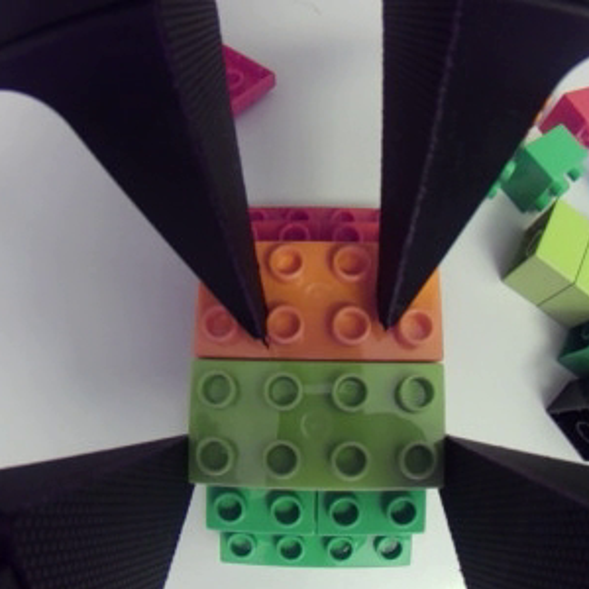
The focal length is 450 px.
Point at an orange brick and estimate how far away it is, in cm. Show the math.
Position in the image: (324, 326)
Edges: (319, 242), (319, 358)
Size in the image = 358 - 242 = 116 px
Real size ≈ 3.3 cm
Distance from the camera = focal length · real size / size in the image = 450 · 3.3 / 116 = 12.8 cm
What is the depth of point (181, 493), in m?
0.107
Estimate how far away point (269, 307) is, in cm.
12.2
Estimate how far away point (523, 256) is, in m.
0.165
